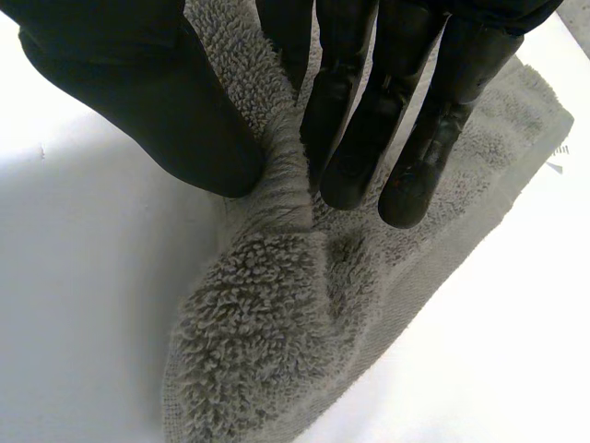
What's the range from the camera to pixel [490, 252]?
Somewhere near 0.325 meters.
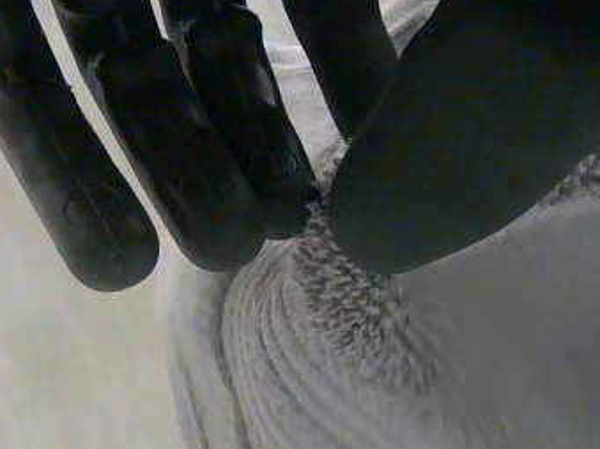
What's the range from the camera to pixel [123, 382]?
Somewhere near 0.534 meters.
